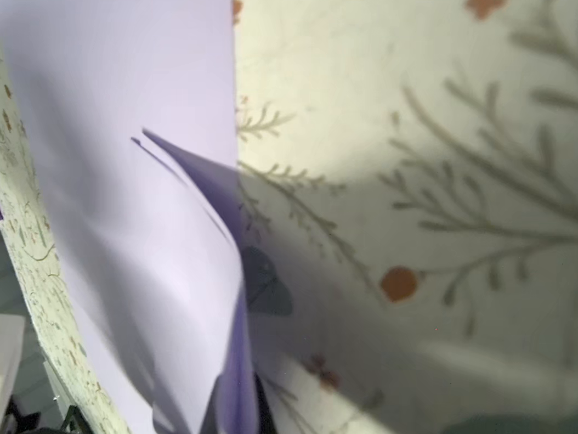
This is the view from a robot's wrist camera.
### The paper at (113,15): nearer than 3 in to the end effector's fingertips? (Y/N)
N.

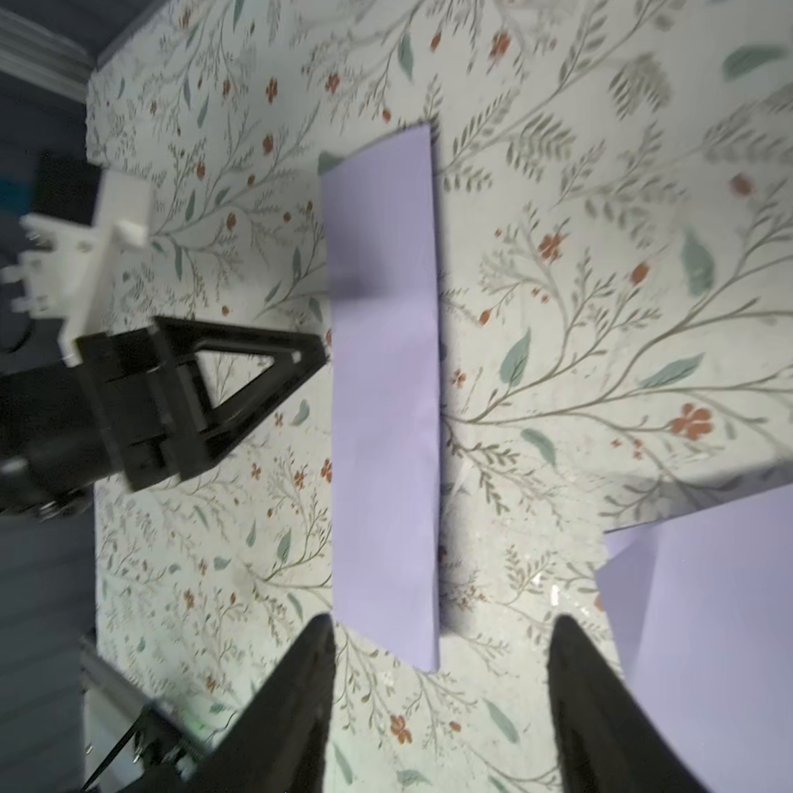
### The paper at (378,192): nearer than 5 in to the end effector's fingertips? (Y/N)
N.

